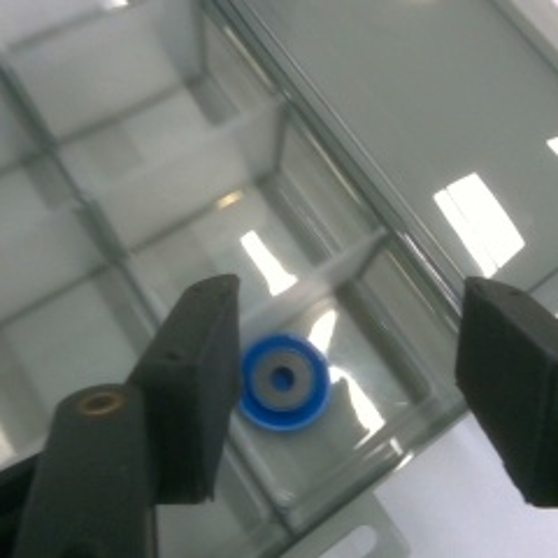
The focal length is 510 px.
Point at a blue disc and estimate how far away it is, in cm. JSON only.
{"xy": [284, 366], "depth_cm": 15.1}
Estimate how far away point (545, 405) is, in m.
0.071
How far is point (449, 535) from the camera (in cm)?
15.1
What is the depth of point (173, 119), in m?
0.183
